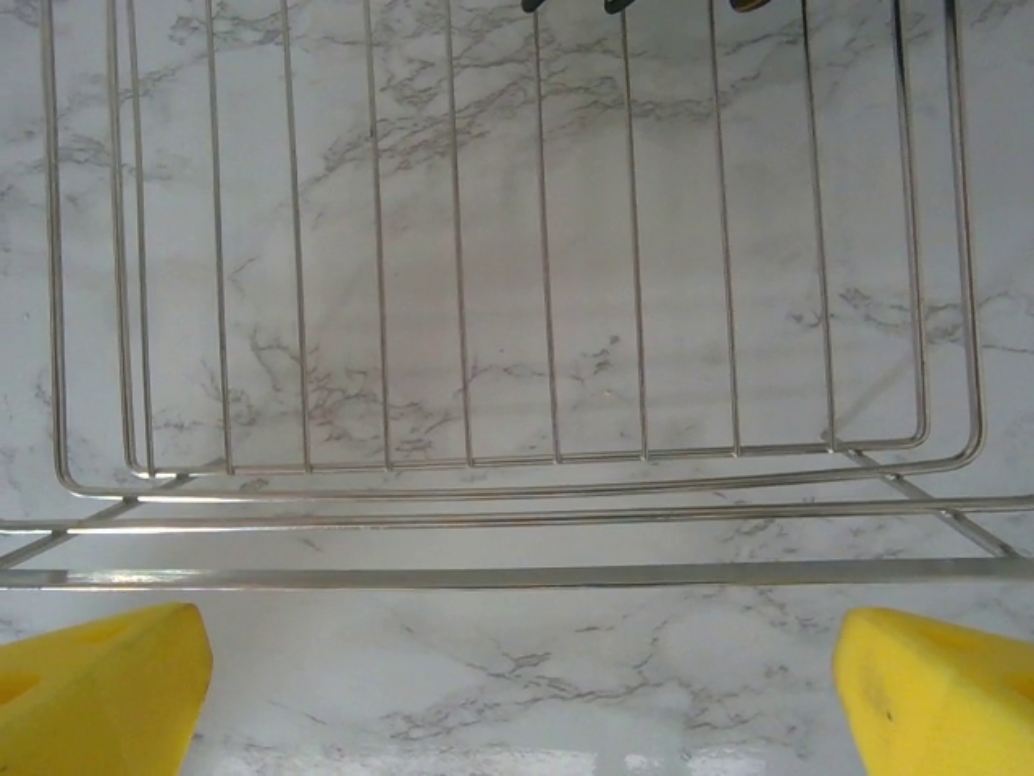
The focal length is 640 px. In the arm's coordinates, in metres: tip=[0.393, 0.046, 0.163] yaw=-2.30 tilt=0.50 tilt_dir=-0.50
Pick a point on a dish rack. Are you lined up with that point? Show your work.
Dish rack: at (393, 484)
Where the gripper would land: (545, 573)
Error right in the image: about -0.070 m
Error up in the image: about 0.009 m
Image right, in the arm's axes = (cos(yaw), sin(yaw)) = (cos(-2.30), sin(-2.30)) = (-0.666, -0.746)
Image up, in the arm's axes = (-sin(yaw), cos(yaw)) = (0.746, -0.666)
Move = error right * image right + error up * image up = -0.070 * (-0.666, -0.746) + 0.009 * (0.746, -0.666) = (0.053, 0.046) m
New position = tip + move = (0.393, 0.046) + (0.053, 0.046) = (0.446, 0.092) m
Length of the move = sqrt(0.053^2 + 0.046^2) = 0.070 m
Lined up (within 0.02 m)? 0.070 >= 0.02, so no
